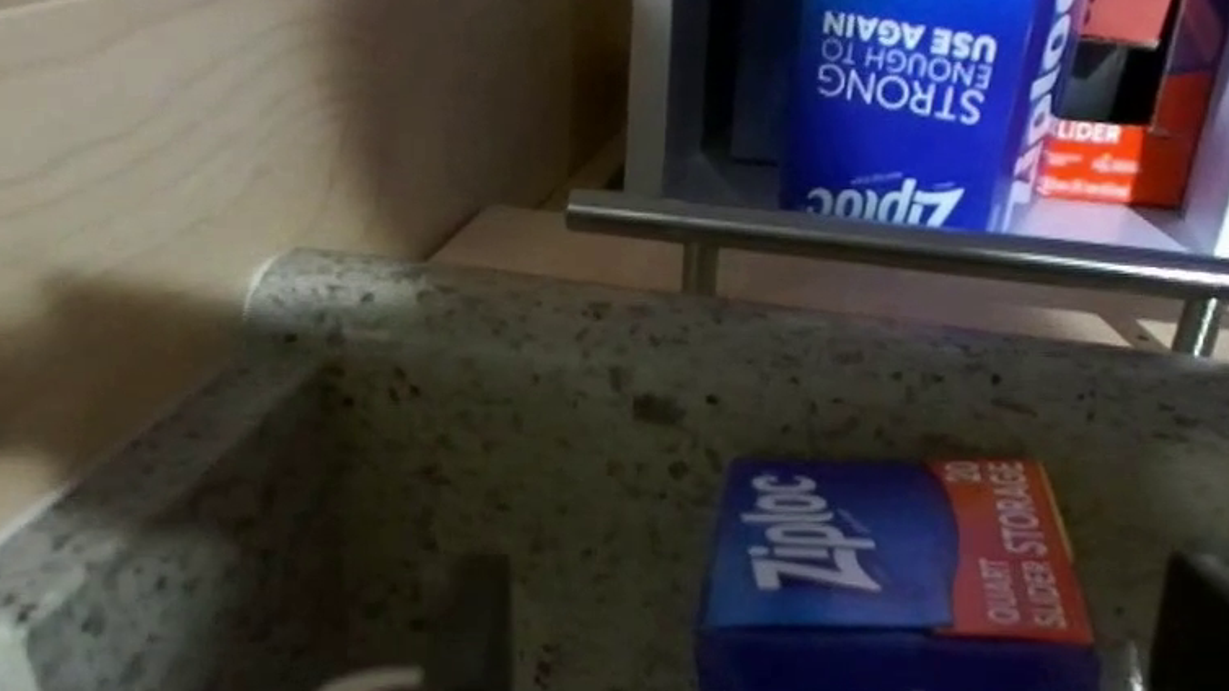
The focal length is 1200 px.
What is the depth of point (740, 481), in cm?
22.9
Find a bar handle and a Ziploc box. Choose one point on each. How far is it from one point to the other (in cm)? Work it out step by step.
Bar handle: at (1206, 281), depth ≈ 29.4 cm
Ziploc box: at (895, 644), depth ≈ 17.3 cm
Gap in the image plane ≈ 12.8 cm
Depth gap = 29.4 − 17.3 = 12.1 cm
Straight-line distance = √(gap in the image plane² + depth gap²) = √(12.8² + 12.1²) = 17.6 cm
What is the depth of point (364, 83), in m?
0.311
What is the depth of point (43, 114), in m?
0.196
